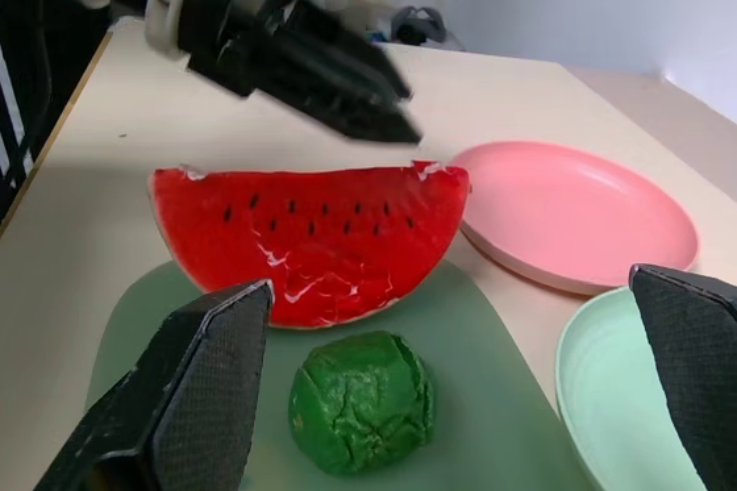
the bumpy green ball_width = 5.6 centimeters
